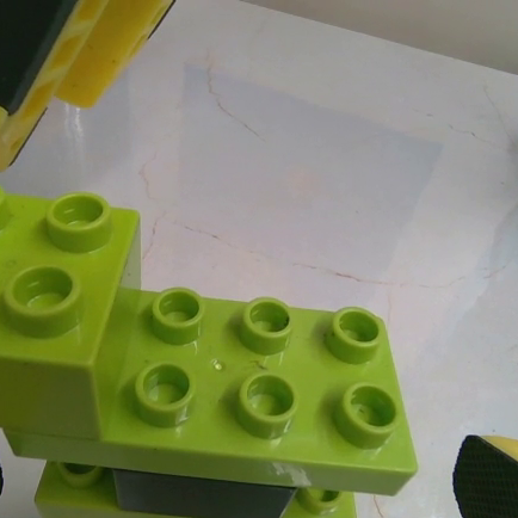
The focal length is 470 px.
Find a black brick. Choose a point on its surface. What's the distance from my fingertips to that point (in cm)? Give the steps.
Where the fingertips would meet: pixel (226, 460), depth ≈ 9.4 cm
Black brick: pixel (195, 495), depth ≈ 8.4 cm
Ahead = object depth - fingertip depth = 8.4 - 9.4 = -1.0 cm
Right of the fingertips ≈ -0.6 cm
Down from the fingertips ≈ 0.3 cm
Total distance = √(ahead² + right² + down²) = √((-1.0)² + (-0.6)² + 0.3²) = 1.2 cm
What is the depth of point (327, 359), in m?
0.085
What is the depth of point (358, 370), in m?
0.084
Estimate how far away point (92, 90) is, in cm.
16.4
